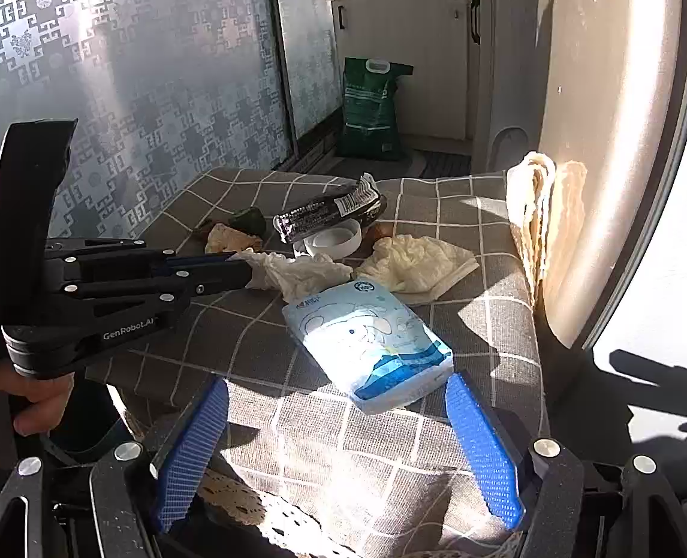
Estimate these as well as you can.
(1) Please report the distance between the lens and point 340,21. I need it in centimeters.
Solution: 120 cm
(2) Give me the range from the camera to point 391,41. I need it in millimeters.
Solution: 1205 mm
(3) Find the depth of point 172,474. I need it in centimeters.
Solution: 7 cm
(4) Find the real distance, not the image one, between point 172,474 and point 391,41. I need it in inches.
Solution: 59 in
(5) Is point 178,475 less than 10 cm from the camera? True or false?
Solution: True
